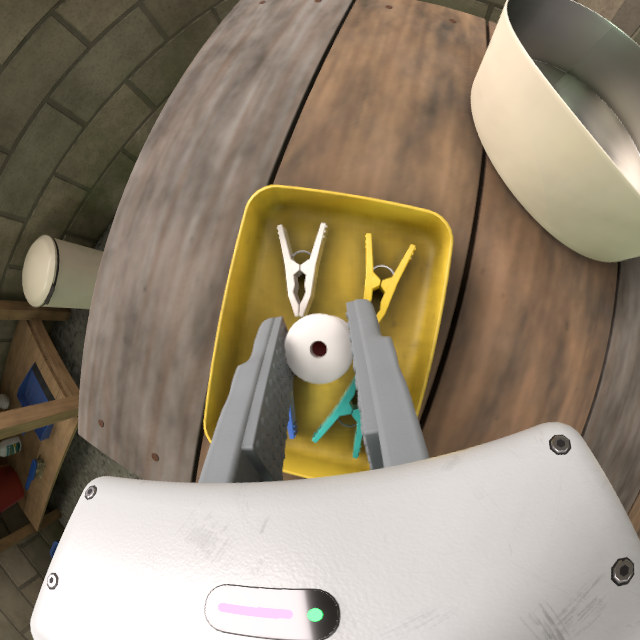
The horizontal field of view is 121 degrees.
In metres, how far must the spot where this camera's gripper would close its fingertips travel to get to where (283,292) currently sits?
0.040

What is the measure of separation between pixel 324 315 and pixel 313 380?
26 mm

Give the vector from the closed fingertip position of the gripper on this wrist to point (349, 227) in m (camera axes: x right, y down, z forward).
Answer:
(0.017, -0.052, 0.026)

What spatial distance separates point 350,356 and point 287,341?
0.026m

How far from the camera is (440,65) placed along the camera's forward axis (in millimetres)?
166

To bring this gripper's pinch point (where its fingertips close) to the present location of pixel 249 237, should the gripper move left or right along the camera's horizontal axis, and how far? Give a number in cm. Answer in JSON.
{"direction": "left", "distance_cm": 4.0}

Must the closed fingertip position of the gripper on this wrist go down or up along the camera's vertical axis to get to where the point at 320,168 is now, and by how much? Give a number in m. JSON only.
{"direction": "up", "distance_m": 0.095}

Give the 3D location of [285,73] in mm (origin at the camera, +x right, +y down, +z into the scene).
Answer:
(-27, -194, 182)

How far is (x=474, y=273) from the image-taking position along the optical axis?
0.539 feet

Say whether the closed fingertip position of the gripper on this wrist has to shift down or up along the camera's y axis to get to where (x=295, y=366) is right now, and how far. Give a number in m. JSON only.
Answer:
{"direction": "down", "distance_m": 0.021}

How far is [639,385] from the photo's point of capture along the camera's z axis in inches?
5.59

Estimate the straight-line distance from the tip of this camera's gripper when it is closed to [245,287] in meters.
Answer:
0.054

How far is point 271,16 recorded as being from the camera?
185 mm

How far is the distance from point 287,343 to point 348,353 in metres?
0.024

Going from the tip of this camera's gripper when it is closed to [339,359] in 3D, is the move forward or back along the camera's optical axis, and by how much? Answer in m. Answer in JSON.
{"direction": "back", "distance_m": 0.029}

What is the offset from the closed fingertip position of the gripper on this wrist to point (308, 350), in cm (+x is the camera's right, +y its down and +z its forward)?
(-0.5, 1.4, -2.8)

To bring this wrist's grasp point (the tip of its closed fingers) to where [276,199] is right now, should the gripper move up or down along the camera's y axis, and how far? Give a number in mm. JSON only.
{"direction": "up", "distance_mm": 68}

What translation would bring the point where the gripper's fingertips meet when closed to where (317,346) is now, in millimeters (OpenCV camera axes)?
(-1, 13, -23)

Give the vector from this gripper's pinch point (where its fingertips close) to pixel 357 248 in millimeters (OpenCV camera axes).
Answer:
(22, -39, 25)

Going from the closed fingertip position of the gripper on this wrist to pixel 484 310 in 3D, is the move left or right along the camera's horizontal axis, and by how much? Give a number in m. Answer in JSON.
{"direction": "right", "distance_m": 0.099}
